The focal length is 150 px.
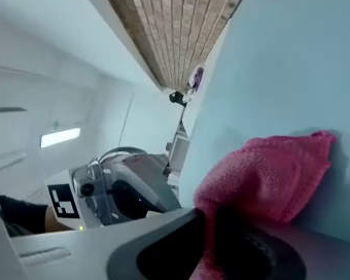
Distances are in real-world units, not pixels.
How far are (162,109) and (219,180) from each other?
12.481ft

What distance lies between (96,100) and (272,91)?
4.489 m

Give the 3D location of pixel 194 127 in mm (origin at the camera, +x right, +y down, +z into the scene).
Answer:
(84, -57, 692)

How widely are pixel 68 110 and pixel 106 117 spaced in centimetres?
95.4

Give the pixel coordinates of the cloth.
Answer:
[269, 173]

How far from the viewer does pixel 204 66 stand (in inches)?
41.88

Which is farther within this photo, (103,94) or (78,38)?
(103,94)

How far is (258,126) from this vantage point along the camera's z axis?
0.157 m

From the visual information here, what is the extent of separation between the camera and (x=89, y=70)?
327.8 cm

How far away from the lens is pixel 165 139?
12.841 feet

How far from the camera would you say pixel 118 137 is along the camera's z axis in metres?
4.008

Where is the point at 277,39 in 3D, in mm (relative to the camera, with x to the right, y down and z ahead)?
(126, -131, 150)

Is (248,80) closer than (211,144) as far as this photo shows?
Yes

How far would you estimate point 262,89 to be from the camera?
0.166 meters

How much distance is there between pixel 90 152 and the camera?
161.39 inches

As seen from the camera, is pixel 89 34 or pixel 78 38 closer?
pixel 89 34

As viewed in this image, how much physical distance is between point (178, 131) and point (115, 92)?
1.879 m

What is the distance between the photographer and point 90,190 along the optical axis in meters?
0.186
